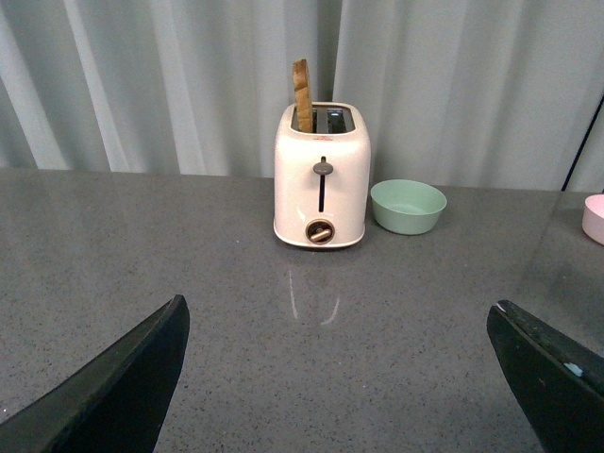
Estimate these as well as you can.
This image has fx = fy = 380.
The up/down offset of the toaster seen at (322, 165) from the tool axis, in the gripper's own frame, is 8.7 cm down.
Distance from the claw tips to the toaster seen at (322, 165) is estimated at 36.3 cm.
